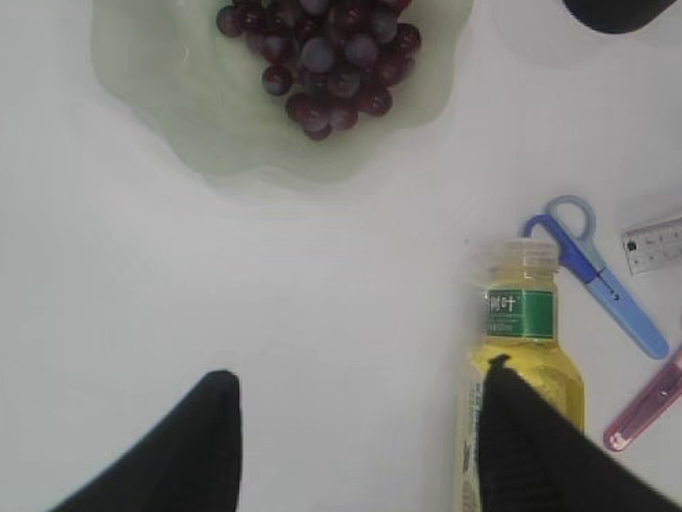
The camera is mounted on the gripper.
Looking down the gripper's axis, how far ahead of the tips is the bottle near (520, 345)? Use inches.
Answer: about 9.6in
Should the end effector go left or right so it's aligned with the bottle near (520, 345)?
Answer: right
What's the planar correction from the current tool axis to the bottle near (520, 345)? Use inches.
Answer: 3.7in right, 4.9in down
